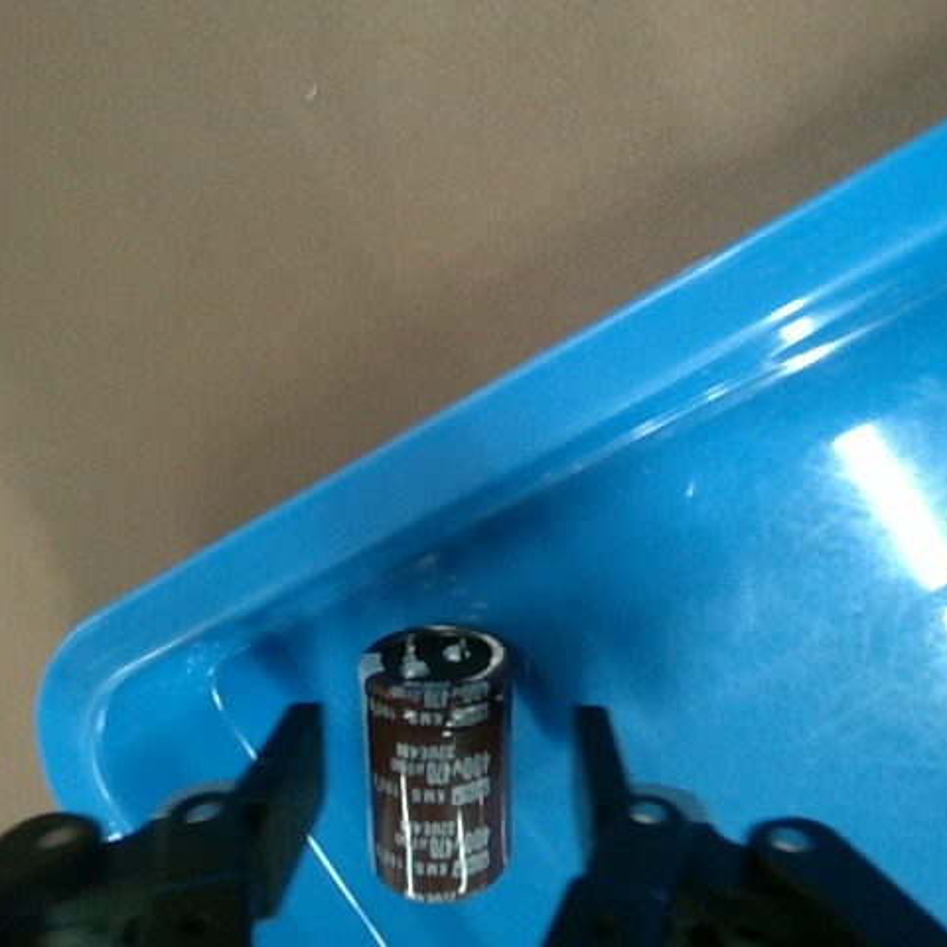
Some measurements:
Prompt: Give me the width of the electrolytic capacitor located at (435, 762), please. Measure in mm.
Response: Around 25 mm, I'd say.

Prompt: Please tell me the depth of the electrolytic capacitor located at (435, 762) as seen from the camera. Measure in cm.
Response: 13.5 cm, roughly.

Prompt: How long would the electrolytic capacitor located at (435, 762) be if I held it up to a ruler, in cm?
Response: Around 5.1 cm, longest side.

